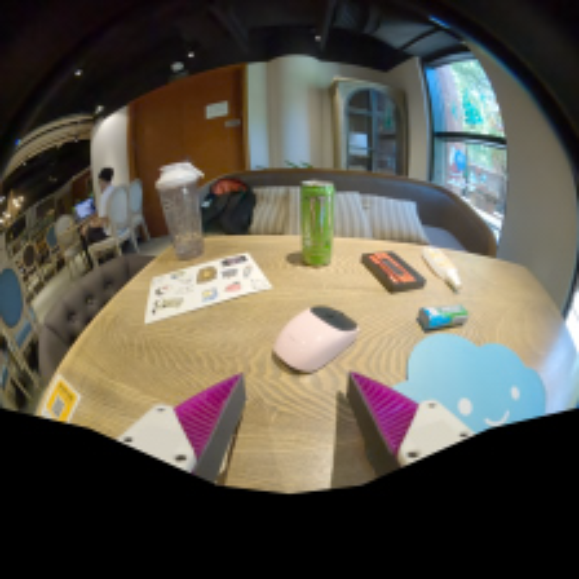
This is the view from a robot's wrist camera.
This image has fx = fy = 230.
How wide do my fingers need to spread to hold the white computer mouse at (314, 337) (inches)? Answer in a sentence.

The white computer mouse at (314, 337) is approximately 2.4 inches in width.

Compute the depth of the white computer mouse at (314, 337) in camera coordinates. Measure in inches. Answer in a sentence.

The depth of the white computer mouse at (314, 337) is 9.0 inches.

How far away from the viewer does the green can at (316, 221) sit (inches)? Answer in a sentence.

The range from the camera to the green can at (316, 221) is 14.4 inches.

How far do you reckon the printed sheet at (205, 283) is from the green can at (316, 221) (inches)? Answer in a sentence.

The distance of the printed sheet at (205, 283) from the green can at (316, 221) is about 8.7 inches.

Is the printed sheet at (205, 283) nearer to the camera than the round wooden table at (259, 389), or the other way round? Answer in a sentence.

Between the round wooden table at (259, 389) and the printed sheet at (205, 283), the lens is nearest to the round wooden table.

